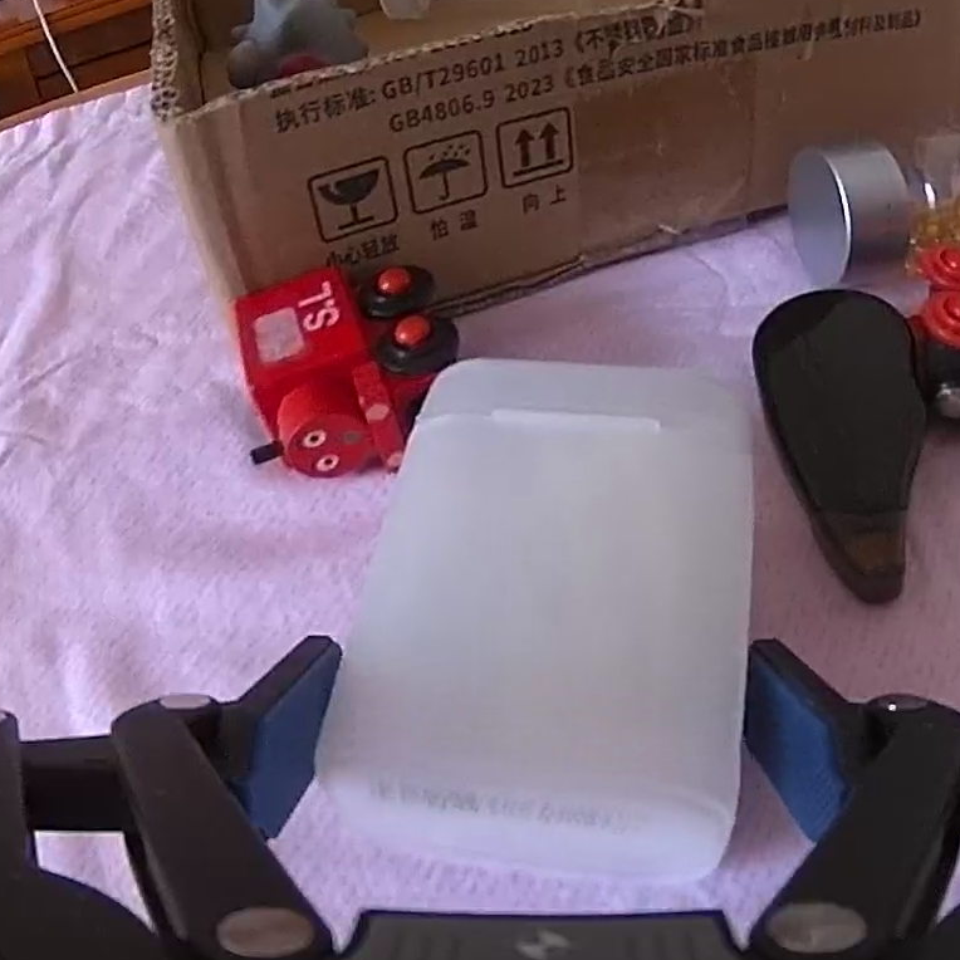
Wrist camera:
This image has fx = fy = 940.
Grasp planning: width of the white plastic container at (540, 687), in cm? Write numbers in words.
Answer: Five centimetres
Find the distance between the cardboard box at (505, 143) and the red toy train at (338, 365). Measure in cm. Write numbers in words.
Answer: Seven centimetres
How far should the jaws open to grab the red toy train at (338, 365), in cm? Write numbers in words.
Answer: Five centimetres
distance from camera to the cardboard box at (505, 143), in cm? Write numbers in words.
Answer: Twenty-three centimetres
So how far away from us is the white plastic container at (540, 687) in this picture, in cm? Write numbers in words.
Answer: Twelve centimetres
